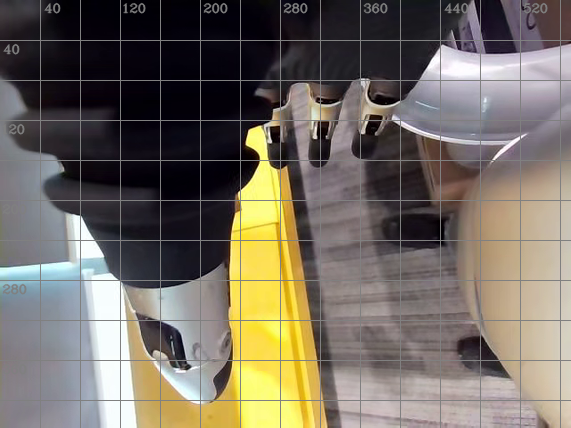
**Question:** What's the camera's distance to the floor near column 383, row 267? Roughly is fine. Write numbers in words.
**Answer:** Fifty-nine centimetres

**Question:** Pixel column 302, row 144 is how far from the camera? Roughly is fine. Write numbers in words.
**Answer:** Sixty-eight centimetres

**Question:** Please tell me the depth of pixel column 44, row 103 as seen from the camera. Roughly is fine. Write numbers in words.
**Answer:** Four centimetres

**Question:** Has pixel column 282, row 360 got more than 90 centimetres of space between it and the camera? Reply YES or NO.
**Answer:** NO

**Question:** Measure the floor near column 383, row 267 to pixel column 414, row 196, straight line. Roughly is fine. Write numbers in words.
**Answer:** Sixteen centimetres

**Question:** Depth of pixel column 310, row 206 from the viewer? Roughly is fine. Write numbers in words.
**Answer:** Sixty-seven centimetres

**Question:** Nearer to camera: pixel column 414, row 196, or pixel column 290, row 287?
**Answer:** Pixel column 290, row 287

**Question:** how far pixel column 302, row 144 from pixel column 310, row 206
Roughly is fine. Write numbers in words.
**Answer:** Sixteen centimetres

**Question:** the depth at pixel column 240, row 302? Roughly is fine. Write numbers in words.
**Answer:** Forty-nine centimetres

